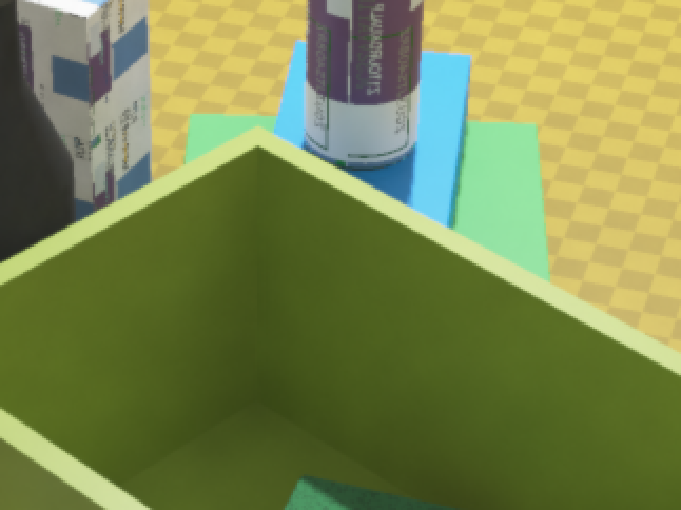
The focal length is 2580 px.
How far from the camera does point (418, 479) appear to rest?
1345 millimetres

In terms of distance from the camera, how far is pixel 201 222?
1314 mm

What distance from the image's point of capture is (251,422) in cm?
140.3

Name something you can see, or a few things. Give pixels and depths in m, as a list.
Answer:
- can (363, 51): 1.437 m

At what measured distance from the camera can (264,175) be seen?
4.360 feet

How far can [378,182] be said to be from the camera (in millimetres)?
1479

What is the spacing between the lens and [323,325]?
1.347 meters

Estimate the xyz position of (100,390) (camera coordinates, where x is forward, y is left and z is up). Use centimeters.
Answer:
(131.0, 12.2, -6.9)

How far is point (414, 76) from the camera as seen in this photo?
1.467 metres

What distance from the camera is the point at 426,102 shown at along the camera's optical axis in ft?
5.089
